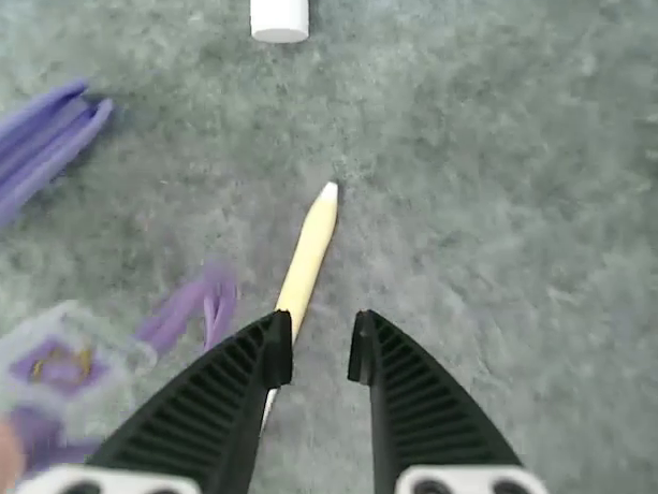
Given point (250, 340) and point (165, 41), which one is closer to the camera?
point (250, 340)

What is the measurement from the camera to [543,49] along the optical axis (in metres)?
0.168

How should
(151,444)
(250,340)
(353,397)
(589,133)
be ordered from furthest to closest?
(353,397)
(589,133)
(250,340)
(151,444)

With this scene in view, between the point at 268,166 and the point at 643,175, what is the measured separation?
0.443 ft

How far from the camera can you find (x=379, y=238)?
0.187 meters

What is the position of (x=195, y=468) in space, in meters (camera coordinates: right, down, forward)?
(-0.022, 0.036, 0.080)

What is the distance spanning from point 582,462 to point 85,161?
0.769 ft

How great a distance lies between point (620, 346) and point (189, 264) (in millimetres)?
169

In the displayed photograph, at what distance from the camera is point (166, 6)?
0.651 feet

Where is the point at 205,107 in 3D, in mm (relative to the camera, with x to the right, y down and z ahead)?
(-50, -57, 199)

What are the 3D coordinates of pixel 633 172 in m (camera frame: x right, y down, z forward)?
(0.104, -0.025, 0.165)

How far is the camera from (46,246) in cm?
22.2

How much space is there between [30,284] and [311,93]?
156 mm

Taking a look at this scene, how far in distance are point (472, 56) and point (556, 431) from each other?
14.1 centimetres

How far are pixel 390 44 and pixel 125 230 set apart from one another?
0.441 ft

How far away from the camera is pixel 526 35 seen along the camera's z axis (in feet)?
0.554

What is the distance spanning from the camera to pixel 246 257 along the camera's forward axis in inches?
7.88

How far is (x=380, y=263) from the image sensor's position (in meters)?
0.188

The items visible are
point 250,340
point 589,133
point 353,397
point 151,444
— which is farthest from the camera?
point 353,397

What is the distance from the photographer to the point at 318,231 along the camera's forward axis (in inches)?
7.37

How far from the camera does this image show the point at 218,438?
0.285ft

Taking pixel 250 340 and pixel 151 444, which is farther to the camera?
pixel 250 340

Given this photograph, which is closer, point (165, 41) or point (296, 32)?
point (296, 32)
